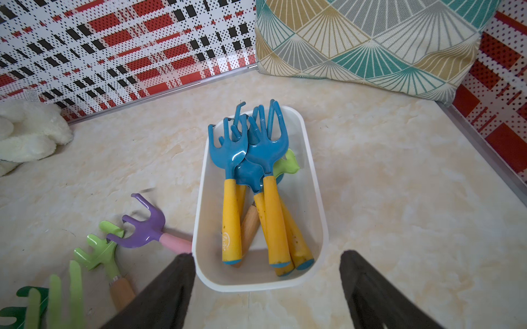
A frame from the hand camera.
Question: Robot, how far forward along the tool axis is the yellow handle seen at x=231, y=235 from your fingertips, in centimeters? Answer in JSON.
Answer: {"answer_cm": 10.8}

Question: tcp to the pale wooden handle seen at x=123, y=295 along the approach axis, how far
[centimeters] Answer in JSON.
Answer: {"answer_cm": 9.2}

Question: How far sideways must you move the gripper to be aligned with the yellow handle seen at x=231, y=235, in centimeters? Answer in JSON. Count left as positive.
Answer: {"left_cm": 4.3}

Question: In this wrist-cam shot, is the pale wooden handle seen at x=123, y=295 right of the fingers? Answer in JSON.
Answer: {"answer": false}

